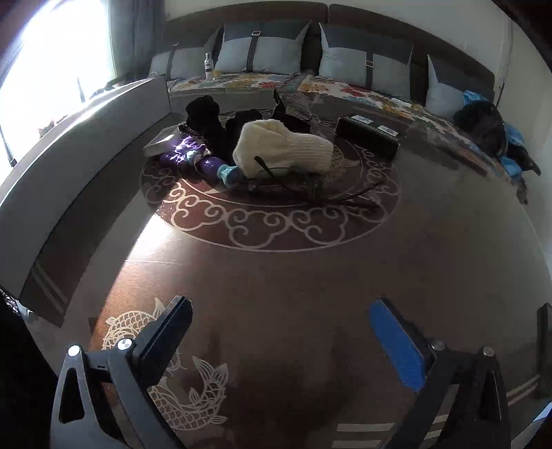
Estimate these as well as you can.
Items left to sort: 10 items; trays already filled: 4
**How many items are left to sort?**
10 items

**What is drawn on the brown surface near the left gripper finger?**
There are pale line drawings that look like flowers with many petals.

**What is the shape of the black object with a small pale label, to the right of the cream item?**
It is a rectangular box shape.

**Camera-to-black case at x=368, y=134 range (centimetres)? Reply in plain English.**
Relative to the camera, the black case at x=368, y=134 sits at a depth of 26.7 cm.

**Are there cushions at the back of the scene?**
Yes, there are.

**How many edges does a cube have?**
12 edges

**Depth of the small bottle at x=207, y=66 from the viewer (centimetres)? Reply in plain English.**
Relative to the camera, the small bottle at x=207, y=66 sits at a depth of 82.8 cm.

